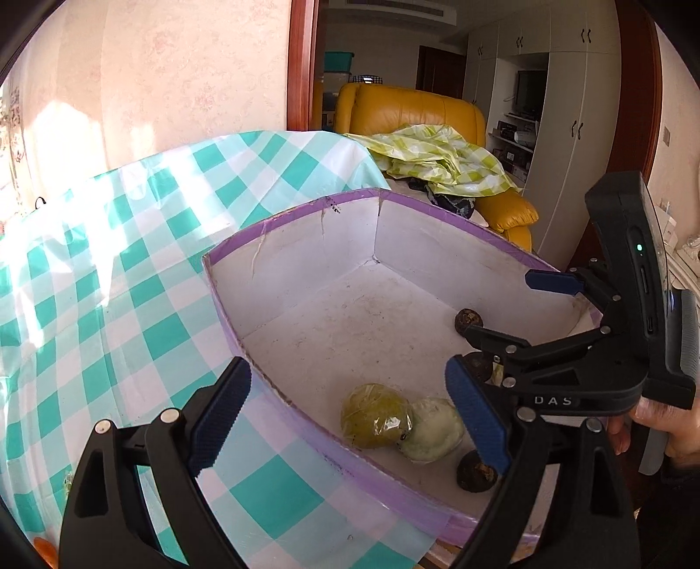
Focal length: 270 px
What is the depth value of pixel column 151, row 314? Approximately 29.2 cm
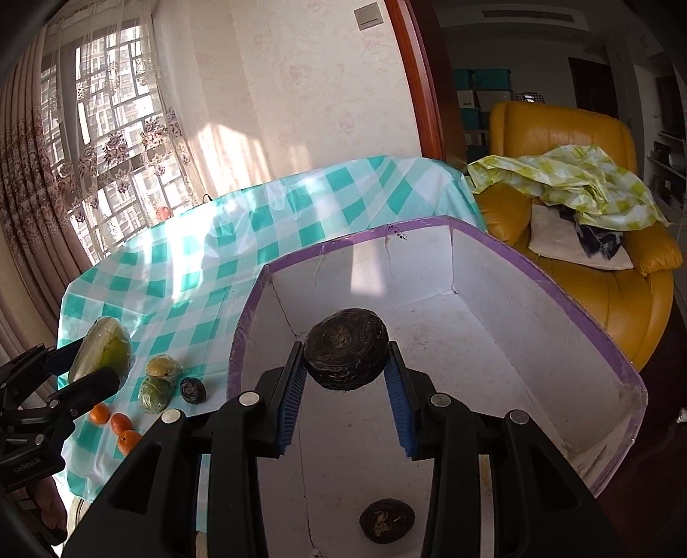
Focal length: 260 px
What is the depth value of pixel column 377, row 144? Approximately 78.4 cm
